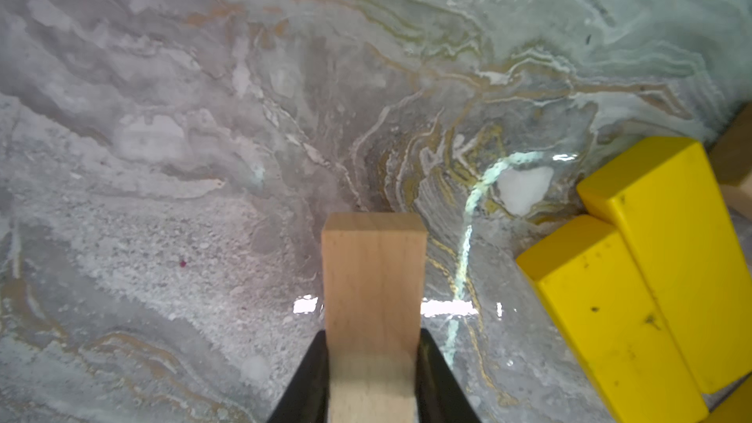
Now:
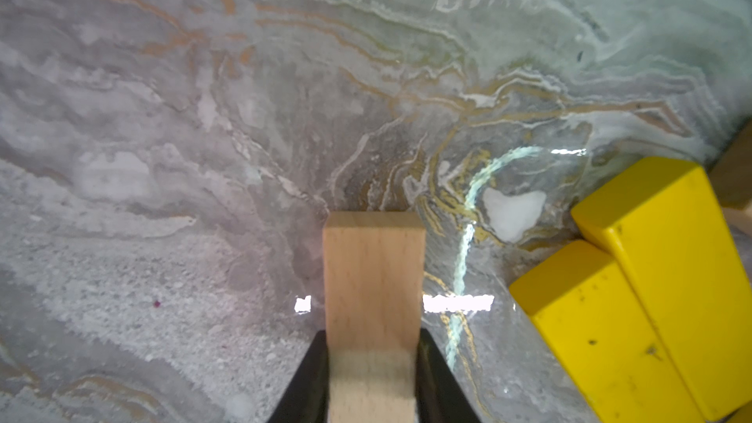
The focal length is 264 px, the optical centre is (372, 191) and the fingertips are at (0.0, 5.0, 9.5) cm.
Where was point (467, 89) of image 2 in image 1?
[483, 66]
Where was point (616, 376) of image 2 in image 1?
[616, 343]
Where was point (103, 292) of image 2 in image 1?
[133, 250]
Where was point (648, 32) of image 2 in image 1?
[653, 18]
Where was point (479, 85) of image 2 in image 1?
[494, 63]
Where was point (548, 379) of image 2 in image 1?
[551, 353]
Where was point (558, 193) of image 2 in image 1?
[565, 169]
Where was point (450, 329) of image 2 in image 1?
[459, 298]
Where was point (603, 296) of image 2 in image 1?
[606, 264]
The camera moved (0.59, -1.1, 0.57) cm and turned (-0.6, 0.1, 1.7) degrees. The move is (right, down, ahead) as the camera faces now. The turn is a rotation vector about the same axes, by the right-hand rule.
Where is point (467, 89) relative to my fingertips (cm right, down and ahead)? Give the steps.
In image 1: (483, 66)
Lens distortion: small, but non-square pixels can throw off triangulation
Depth by eye: about 7.9 cm
Right of the camera: about 2.8 cm
Down from the camera: about -2.9 cm
From the fingertips = (right, down, depth) - fingertips = (2.8, -2.9, 7.9) - (0.0, 5.0, 9.5) = (2.8, -7.9, -1.6) cm
Between the fingers? no
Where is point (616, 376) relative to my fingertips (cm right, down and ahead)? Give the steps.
In image 1: (616, 343)
Lens distortion: small
With the camera's turn undone = (616, 343) rotated by (0.6, -0.1, -1.7) degrees = (618, 332)
Disparity in y = 332 - 376 = -44 px
Pixels from centre = 332 - 191 = 141 px
Depth = (focal length * move down - pixels from centre * move ahead) / disparity = (264 * (-1.1) - 141 * 0.57) / (-44) = (-290.4 - 80.37) / (-44) = -370.77 / (-44) = 8.4 cm
Right of the camera: about 7.8 cm
Down from the camera: about 5.5 cm
From the fingertips = (right, down, depth) - fingertips = (7.8, 5.5, 8.4) - (0.0, 5.0, 9.5) = (7.8, 0.5, -1.1) cm
Between the fingers? no
